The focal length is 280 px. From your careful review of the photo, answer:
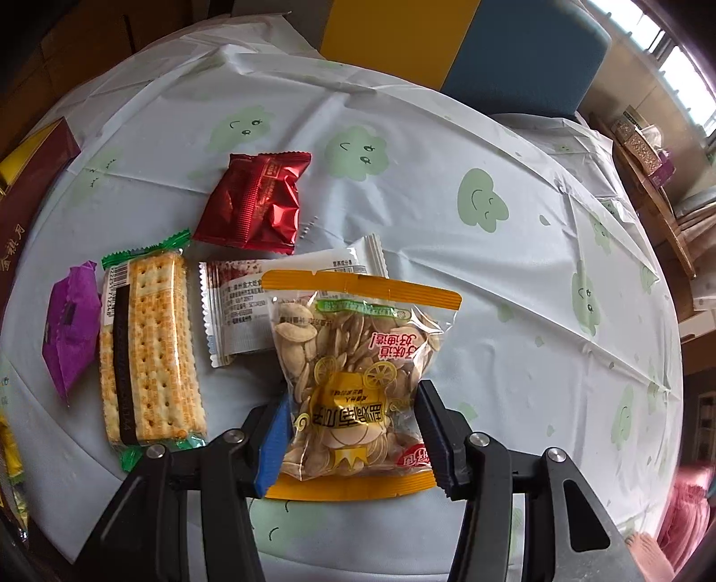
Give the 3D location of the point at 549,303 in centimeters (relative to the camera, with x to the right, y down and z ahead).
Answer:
(13.7, -0.6, 16.0)

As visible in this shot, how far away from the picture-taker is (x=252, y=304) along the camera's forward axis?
0.375ft

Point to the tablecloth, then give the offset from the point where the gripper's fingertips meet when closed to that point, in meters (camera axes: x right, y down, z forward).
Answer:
(448, 148), offset (0.075, -0.172, 0.060)

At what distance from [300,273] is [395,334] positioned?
0.045 m

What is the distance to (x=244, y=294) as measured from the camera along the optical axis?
0.115m

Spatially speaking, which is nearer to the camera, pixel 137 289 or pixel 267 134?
pixel 137 289

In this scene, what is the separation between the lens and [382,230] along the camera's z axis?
151 millimetres

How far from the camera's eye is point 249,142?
157 millimetres

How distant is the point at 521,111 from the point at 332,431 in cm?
85.1

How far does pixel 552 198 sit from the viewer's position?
201mm

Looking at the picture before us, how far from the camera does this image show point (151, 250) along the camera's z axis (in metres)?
0.107

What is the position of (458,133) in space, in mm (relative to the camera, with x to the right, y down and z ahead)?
(93, -162, 199)

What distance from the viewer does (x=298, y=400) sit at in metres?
0.102

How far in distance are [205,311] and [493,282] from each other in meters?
0.161

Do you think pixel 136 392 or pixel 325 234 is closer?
pixel 136 392

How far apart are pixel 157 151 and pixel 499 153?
295mm

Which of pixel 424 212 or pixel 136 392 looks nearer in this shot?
pixel 136 392

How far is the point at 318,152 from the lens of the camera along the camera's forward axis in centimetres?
16.1

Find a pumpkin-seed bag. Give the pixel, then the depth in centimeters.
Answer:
[358,381], 10.2 centimeters
